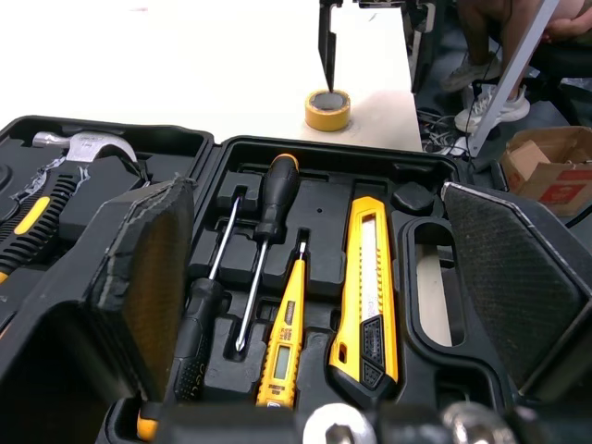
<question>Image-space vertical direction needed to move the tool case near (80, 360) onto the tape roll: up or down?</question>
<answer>up</answer>
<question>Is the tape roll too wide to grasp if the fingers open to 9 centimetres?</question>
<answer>no</answer>
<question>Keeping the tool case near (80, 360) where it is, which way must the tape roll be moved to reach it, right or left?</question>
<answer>left</answer>
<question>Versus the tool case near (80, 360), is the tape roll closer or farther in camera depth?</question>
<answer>farther</answer>
